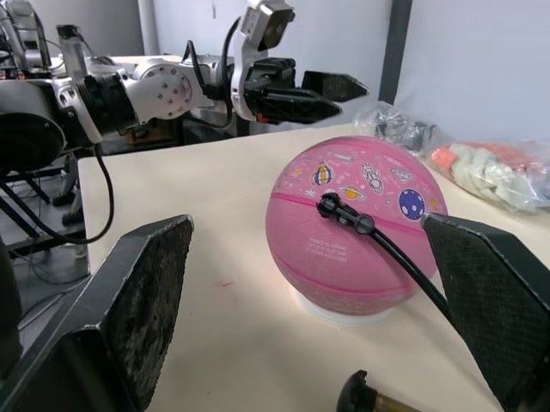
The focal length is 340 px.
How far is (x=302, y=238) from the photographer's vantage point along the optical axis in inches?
10.73

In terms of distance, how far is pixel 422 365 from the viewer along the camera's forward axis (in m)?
0.28

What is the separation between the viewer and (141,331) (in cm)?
6.5

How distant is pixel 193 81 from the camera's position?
1.198ft

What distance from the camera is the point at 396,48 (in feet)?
3.22

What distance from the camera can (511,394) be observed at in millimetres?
66

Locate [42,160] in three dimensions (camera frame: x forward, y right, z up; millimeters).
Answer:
(298, -205, 39)

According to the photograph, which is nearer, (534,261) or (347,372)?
(534,261)

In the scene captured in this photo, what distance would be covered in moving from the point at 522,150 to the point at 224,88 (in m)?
0.60

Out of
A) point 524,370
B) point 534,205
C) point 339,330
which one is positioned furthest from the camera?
point 534,205

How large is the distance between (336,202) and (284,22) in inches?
7.68

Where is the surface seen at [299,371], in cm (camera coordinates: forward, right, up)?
(27.9, 2.3, -13.9)

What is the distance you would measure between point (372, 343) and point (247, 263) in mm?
167

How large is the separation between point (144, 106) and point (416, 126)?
0.61 meters

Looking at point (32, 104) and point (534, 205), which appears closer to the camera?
point (32, 104)

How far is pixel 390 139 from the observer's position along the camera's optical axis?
77.8cm

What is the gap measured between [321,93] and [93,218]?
36.9 cm

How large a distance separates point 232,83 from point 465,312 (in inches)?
12.24

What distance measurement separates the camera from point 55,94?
31.0 cm

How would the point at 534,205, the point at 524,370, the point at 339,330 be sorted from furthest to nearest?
the point at 534,205, the point at 339,330, the point at 524,370

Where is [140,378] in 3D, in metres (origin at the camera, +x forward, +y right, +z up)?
(0.065, -0.025, -0.034)

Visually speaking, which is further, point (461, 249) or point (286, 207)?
point (286, 207)

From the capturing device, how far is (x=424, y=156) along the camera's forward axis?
28.27 inches
